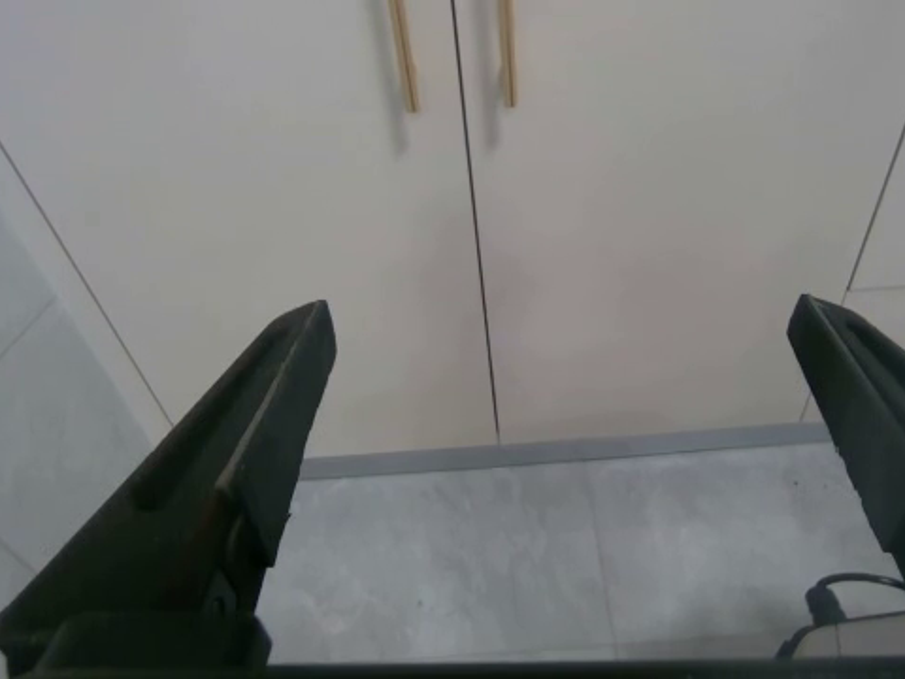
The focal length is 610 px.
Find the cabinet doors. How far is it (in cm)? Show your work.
Pixel: (675, 189)
Edges: (481, 219), (866, 219)
Span in the image = 866 - 481 = 385 px
Actual span ≈ 40.5 cm
Distance from the camera = focal length × actual span / span in the image = 610 × 40.5 / 385 = 64.2 cm
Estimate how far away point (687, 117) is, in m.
0.548
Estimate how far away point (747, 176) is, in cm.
59.1
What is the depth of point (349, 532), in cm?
86.2
